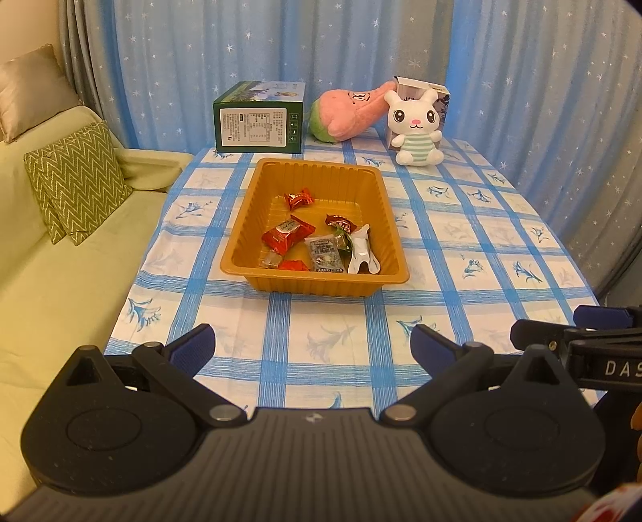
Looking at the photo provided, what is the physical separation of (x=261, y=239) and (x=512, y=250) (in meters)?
0.453

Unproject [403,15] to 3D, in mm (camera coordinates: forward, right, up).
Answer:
(615, 255, 673)

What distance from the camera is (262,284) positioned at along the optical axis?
36.3cm

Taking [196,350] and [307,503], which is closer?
[307,503]

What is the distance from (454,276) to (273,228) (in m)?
0.293

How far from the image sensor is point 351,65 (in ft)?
2.712

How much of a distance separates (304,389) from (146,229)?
3.008ft

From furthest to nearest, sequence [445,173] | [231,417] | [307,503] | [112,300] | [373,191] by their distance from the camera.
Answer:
[112,300] → [445,173] → [373,191] → [231,417] → [307,503]

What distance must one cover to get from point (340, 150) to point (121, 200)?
3.080 ft

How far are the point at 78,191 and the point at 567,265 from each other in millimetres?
1473

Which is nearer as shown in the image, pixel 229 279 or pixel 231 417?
pixel 231 417

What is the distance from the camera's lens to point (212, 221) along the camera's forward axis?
478 mm

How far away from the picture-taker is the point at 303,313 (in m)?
0.361

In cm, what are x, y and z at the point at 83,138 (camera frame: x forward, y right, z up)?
(84.1, -89.0, 44.7)

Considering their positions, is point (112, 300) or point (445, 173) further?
point (112, 300)

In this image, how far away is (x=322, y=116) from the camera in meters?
0.678

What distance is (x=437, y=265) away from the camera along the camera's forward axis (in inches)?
17.14

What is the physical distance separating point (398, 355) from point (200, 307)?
248 millimetres

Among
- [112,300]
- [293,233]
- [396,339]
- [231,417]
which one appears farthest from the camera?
[112,300]

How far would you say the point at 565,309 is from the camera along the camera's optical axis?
368 mm

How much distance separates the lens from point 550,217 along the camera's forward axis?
93.6 cm

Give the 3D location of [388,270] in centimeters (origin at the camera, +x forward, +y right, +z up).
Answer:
(36.3, 9.3, -2.0)

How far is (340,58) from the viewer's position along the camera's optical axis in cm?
80.9
